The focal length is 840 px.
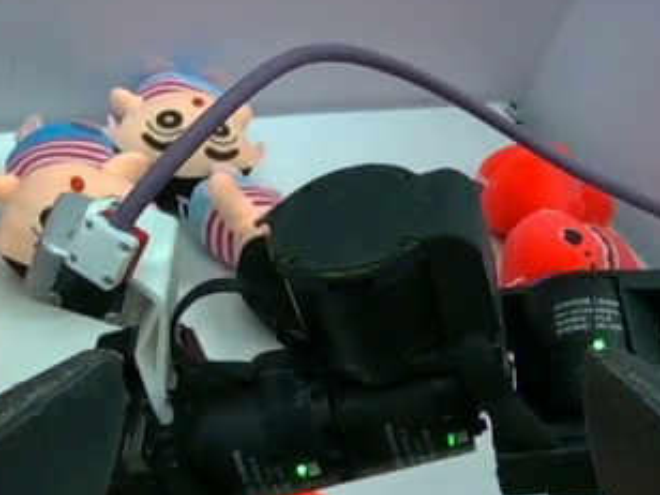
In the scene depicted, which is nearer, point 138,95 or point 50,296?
point 50,296

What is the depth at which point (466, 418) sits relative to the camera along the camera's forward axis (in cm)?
30.3

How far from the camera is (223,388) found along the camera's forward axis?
1.066ft

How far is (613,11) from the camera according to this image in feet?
3.302

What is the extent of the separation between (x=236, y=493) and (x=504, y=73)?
885 millimetres

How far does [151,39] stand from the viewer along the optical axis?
0.813 m

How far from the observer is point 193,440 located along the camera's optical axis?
31.3 cm

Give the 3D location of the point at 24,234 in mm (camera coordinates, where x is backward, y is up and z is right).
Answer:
(-638, 9, -226)

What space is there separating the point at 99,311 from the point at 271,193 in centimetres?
44.9

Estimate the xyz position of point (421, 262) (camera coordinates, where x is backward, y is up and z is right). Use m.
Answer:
(-0.265, -0.005, 0.029)

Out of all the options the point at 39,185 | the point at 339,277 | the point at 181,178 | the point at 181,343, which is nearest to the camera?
the point at 339,277

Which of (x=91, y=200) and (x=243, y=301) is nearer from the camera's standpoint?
(x=91, y=200)

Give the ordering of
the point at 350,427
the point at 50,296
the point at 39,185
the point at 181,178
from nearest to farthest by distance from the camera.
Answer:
the point at 50,296, the point at 350,427, the point at 39,185, the point at 181,178

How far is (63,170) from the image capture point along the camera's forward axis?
661mm

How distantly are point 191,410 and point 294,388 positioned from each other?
0.129 ft

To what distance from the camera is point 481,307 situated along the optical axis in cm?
27.3

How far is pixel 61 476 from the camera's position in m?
0.124

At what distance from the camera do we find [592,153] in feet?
3.501

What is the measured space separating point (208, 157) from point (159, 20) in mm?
153

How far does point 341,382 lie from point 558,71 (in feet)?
2.918

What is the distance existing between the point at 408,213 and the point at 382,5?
2.259 ft

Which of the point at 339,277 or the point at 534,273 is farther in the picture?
the point at 534,273

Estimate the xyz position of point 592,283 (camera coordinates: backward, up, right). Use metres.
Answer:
(-0.321, -0.014, 0.102)
